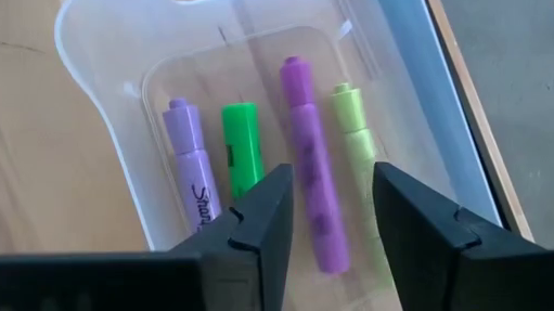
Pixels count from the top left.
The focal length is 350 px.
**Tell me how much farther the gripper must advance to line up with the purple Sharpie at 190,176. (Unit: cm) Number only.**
5.8

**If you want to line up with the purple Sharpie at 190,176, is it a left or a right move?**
left

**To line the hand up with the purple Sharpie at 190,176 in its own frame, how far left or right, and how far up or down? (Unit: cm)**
left by 6.7, then down by 3.4

